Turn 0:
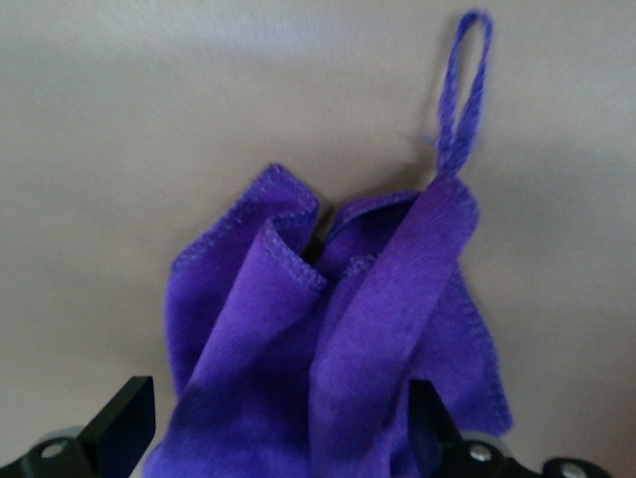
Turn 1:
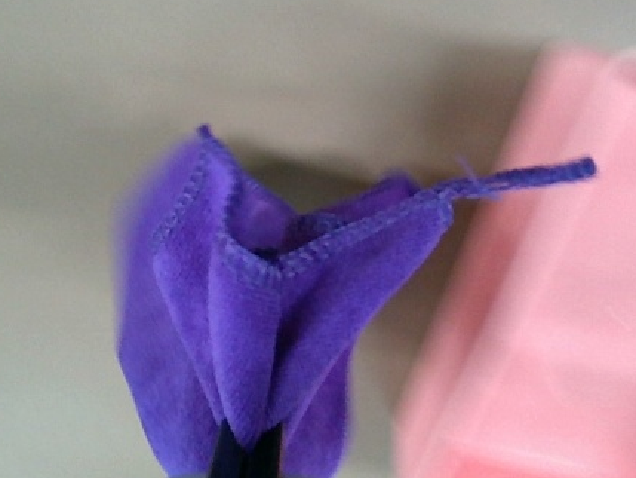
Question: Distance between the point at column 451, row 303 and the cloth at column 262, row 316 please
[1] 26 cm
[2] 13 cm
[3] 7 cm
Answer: 1

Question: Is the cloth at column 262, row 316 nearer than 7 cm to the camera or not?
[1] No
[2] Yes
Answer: 1

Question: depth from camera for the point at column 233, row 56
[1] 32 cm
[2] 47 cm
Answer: 1

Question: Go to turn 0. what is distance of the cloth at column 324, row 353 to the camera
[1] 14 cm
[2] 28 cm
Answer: 1

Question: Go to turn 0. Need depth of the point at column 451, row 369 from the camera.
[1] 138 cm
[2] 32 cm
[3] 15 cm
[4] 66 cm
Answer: 3

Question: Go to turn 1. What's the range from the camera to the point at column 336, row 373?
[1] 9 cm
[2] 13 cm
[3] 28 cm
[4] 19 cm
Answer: 4

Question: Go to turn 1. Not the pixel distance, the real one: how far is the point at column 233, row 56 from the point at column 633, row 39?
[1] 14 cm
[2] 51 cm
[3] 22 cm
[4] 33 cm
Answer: 3

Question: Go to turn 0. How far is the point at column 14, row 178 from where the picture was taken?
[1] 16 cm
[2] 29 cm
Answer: 1

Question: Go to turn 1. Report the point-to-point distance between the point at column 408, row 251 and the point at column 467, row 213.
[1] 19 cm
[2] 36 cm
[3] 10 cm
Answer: 1

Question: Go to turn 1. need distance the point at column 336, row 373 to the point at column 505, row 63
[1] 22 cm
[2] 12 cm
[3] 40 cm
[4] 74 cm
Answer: 1

